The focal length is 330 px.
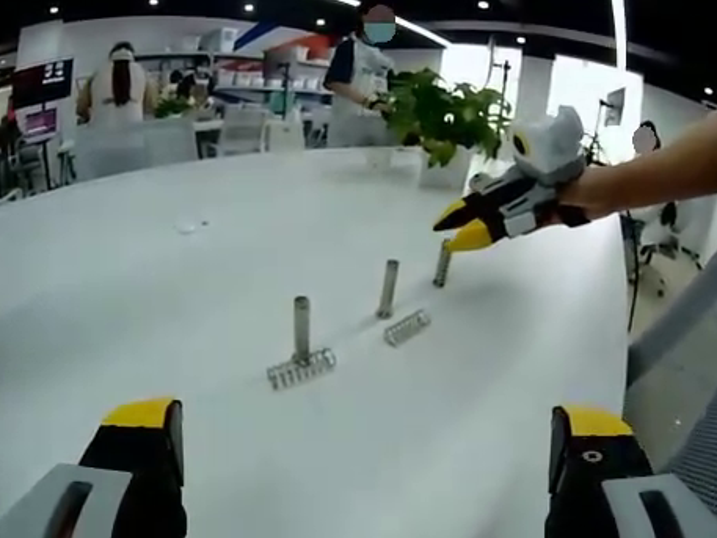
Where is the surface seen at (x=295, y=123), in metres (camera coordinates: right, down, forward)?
(-0.676, -1.525, 3.210)

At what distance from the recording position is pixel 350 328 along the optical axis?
29.7cm

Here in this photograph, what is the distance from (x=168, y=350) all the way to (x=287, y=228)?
29.6cm

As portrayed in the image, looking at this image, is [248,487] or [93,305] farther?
[93,305]

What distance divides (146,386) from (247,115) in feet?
10.034

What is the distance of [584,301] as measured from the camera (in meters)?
0.365

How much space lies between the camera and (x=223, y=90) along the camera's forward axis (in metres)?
4.179

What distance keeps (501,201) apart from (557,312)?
14.9cm

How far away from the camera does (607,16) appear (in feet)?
7.649

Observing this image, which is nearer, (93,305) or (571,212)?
(93,305)

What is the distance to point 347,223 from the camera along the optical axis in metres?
0.540

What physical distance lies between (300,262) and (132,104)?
6.816 feet

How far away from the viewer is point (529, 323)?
31.7cm

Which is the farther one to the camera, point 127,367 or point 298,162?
point 298,162

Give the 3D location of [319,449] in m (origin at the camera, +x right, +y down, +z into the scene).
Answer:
(-0.025, 0.111, 0.182)

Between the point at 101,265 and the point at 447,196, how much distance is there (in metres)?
0.730

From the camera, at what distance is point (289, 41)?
4.331m

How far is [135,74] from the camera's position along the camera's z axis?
4.898 ft

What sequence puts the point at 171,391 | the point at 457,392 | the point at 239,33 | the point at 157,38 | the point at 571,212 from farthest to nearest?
the point at 239,33 > the point at 157,38 > the point at 571,212 > the point at 457,392 > the point at 171,391

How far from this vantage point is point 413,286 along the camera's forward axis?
376 millimetres

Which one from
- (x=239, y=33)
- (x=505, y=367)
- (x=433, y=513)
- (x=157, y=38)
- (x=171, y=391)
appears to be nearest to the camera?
(x=433, y=513)

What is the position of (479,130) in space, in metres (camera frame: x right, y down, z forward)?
(0.315, -0.362, 0.777)

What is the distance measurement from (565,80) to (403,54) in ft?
9.328
